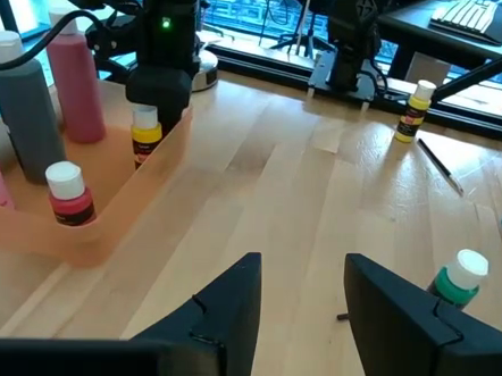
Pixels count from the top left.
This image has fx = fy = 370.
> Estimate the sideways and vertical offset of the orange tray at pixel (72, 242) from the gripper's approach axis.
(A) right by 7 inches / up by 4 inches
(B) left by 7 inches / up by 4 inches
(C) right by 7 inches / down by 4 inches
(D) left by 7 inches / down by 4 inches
(D)
